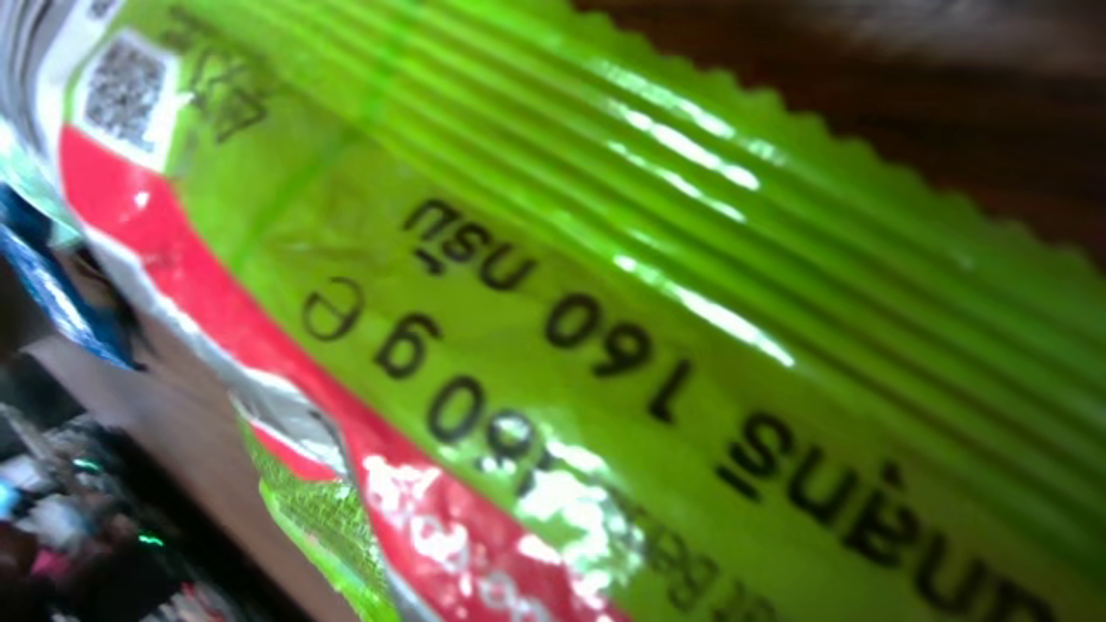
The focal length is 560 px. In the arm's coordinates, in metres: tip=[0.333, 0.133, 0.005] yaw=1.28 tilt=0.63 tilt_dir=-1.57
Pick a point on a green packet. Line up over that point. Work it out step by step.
Green packet: pixel (866, 406)
Going straight down, the gripper lands at: (575, 478)
Gap right in the picture ≈ 0.037 m
Gap up in the picture ≈ 0.043 m
Picture right, in the arm's axes = (cos(yaw), sin(yaw)) = (cos(1.28), sin(1.28)) = (0.287, 0.958)
Picture up, in the arm's axes = (-sin(yaw), cos(yaw)) = (-0.958, 0.287)
Move = gap right × picture right + gap up × picture up = 0.037 × (0.287, 0.958) + 0.043 × (-0.958, 0.287) = (-0.031, 0.048) m
Target = tip + move = (0.333, 0.133) + (-0.031, 0.048) = (0.302, 0.181) m
Distance to move = √((-0.031)² + 0.048²) = 0.057 m
Lined up already (within 0.02 m)? 0.057 ≥ 0.02, so no
